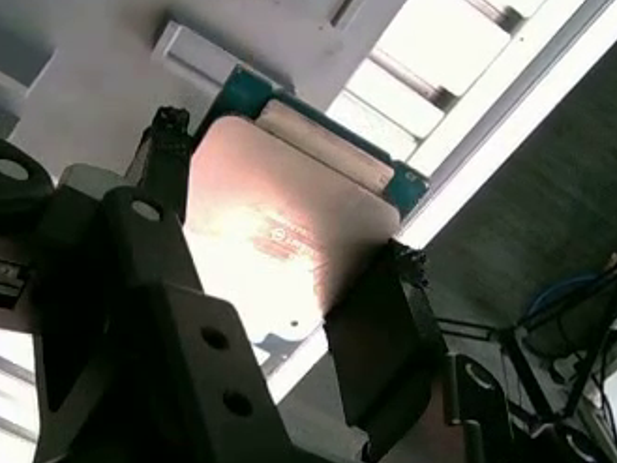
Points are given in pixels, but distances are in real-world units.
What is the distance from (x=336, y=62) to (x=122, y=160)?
0.099 meters

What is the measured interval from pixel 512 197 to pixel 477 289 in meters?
0.195

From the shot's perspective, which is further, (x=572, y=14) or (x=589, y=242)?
(x=589, y=242)

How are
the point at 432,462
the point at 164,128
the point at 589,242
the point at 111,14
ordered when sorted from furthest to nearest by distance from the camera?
the point at 589,242 → the point at 111,14 → the point at 164,128 → the point at 432,462

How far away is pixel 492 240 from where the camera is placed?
1372 mm

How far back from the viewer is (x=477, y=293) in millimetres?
1430

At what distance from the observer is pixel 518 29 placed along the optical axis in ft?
1.034

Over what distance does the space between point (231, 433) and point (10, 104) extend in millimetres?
268

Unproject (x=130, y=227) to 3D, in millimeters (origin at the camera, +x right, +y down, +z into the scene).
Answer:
(-25, -1, 101)

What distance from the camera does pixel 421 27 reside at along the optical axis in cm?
31.0

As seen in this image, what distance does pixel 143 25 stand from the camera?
292 millimetres

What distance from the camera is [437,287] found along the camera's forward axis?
1.419 m

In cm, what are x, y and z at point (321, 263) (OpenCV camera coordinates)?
(0.3, 0.7, 15.7)

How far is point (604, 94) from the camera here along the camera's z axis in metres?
1.243

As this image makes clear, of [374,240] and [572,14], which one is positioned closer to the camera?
[374,240]

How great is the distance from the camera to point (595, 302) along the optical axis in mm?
1356

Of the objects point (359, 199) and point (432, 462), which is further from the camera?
point (359, 199)

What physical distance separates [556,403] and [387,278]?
1203mm

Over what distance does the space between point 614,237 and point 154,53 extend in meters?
1.252

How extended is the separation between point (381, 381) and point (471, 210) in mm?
1234

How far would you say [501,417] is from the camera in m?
0.110

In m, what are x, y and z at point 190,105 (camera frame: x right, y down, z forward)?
(-0.049, -0.052, 0.309)

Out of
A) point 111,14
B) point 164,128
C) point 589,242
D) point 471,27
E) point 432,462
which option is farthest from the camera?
point 589,242
